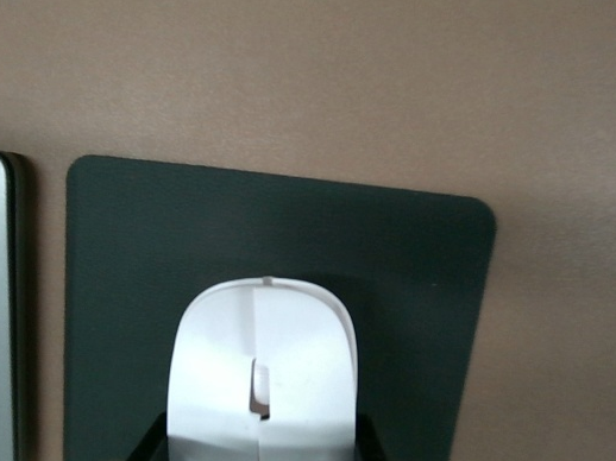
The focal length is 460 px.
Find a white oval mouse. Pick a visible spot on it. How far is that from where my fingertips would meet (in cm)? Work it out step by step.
Where the fingertips would meet: pixel (263, 452), depth ≈ 16.4 cm
White oval mouse: pixel (263, 386), depth ≈ 14.0 cm
Forward = object depth − fingertip depth = 14.0 − 16.4 = -2.4 cm
Right of the fingertips ≈ 0.1 cm
Down from the fingertips ≈ -2.9 cm
Total distance = √(forward² + right² + down²) = √((-2.4)² + 0.1² + (-2.9)²) = 3.8 cm
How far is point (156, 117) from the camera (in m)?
0.168
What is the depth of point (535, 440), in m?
0.173
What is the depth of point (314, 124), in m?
0.162
